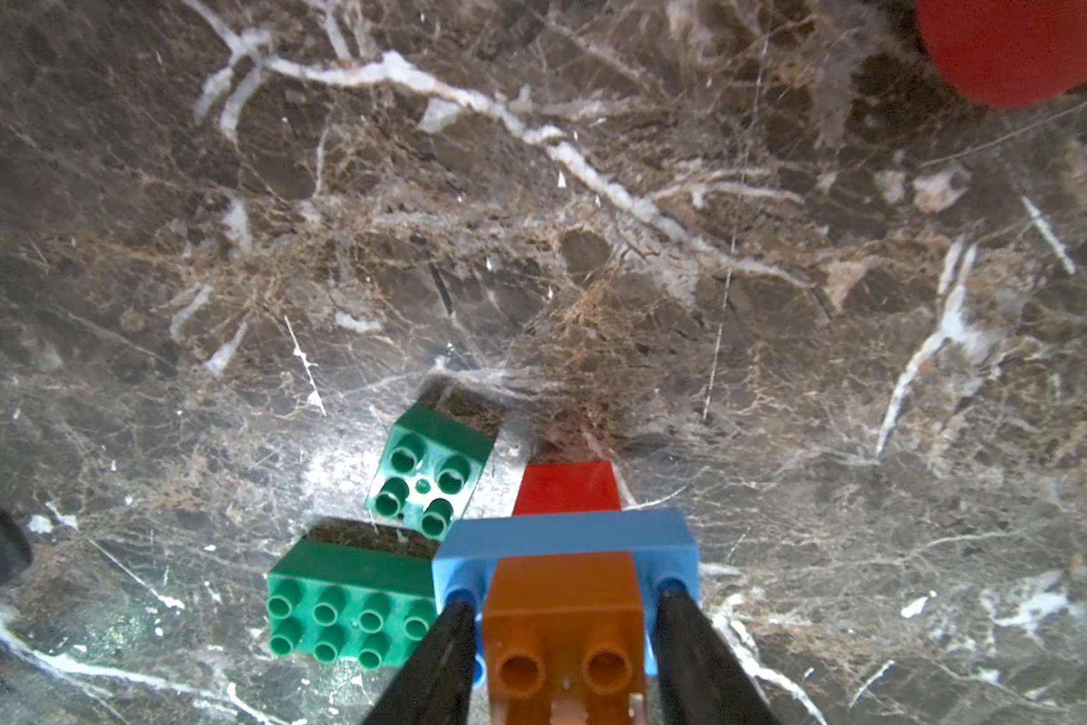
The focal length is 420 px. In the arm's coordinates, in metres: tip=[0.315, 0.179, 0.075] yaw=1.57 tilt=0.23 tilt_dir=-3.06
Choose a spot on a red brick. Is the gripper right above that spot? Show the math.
Red brick: at (567, 487)
Going straight down, the gripper lands at: (571, 617)
Error right in the image ≈ -0.002 m
Error up in the image ≈ 0.003 m
Image right, in the arm's axes = (cos(yaw), sin(yaw)) = (cos(1.57), sin(1.57)) = (0.001, 1.000)
Image up, in the arm's axes = (-sin(yaw), cos(yaw)) = (-1.000, 0.001)
Move = error right × image right + error up × image up = -0.002 × (0.001, 1.000) + 0.003 × (-1.000, 0.001) = (-0.003, -0.002) m
New position = tip + move = (0.315, 0.179) + (-0.003, -0.002) = (0.312, 0.177) m
Distance to move = √((-0.003)² + (-0.002)²) = 0.004 m
Lined up (within 0.02 m)? 0.004 < 0.02, so yes
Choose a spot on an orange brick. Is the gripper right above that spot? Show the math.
Orange brick: at (565, 609)
Going straight down, the gripper lands at: (571, 617)
Error right in the image ≈ -0.001 m
Error up in the image ≈ 0.009 m
Image right, in the arm's axes = (cos(yaw), sin(yaw)) = (cos(1.57), sin(1.57)) = (0.001, 1.000)
Image up, in the arm's axes = (-sin(yaw), cos(yaw)) = (-1.000, 0.001)
Move = error right × image right + error up × image up = -0.001 × (0.001, 1.000) + 0.009 × (-1.000, 0.001) = (-0.009, -0.001) m
New position = tip + move = (0.315, 0.179) + (-0.009, -0.001) = (0.306, 0.178) m
Distance to move = √((-0.009)² + (-0.001)²) = 0.009 m
Lined up (within 0.02 m)? 0.009 < 0.02, so yes
